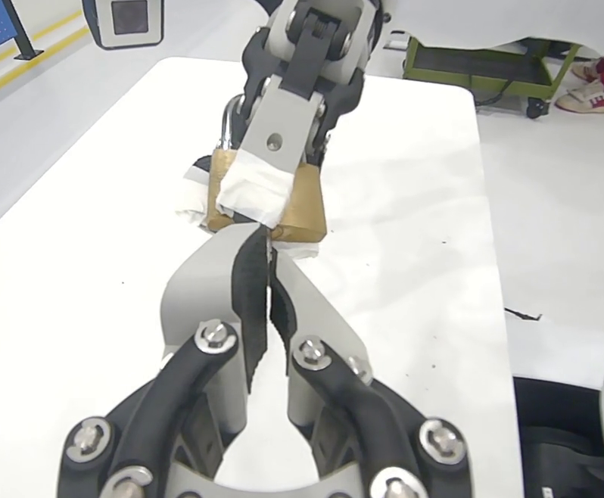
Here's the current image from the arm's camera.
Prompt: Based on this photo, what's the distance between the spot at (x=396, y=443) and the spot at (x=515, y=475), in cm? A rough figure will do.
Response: 29 centimeters

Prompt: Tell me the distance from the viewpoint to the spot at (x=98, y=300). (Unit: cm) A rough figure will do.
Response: 35 centimeters

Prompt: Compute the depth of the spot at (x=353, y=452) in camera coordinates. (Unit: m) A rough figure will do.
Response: 0.07 meters

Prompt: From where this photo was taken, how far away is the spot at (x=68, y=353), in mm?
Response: 315 millimeters

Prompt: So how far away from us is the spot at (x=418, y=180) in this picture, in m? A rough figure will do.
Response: 0.49 meters

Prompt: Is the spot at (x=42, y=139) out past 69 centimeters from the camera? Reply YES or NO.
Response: YES

